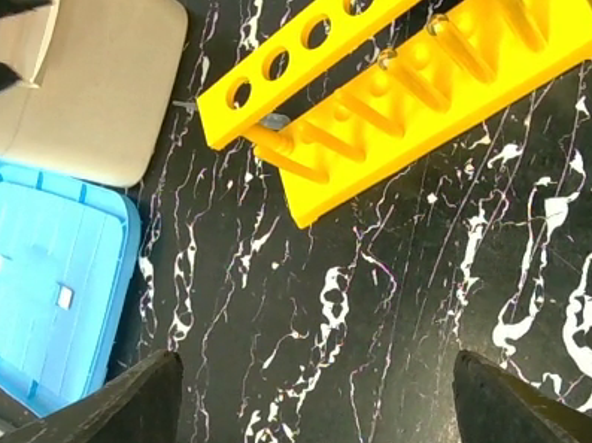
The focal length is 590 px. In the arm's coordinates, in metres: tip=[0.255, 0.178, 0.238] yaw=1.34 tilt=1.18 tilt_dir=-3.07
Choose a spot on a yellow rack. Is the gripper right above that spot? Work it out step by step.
Yellow rack: at (534, 24)
Where the gripper would land: (561, 393)
Gap right in the image ≈ 0.018 m (measured parallel to the ground, though from here the point appears left of the landing spot)
Gap up in the image ≈ 0.196 m
Image right, in the arm's axes = (cos(yaw), sin(yaw)) = (cos(1.34), sin(1.34)) = (0.229, 0.973)
Image up, in the arm's axes = (-sin(yaw), cos(yaw)) = (-0.973, 0.229)
Move = gap right × image right + gap up × image up = 0.018 × (0.229, 0.973) + 0.196 × (-0.973, 0.229) = (-0.187, 0.062) m
Goal = tip + move = (0.255, 0.178) + (-0.187, 0.062) = (0.068, 0.240) m
Length of the move = √((-0.187)² + 0.062²) = 0.197 m
Lined up (within 0.02 m)? 0.197 ≥ 0.02, so no
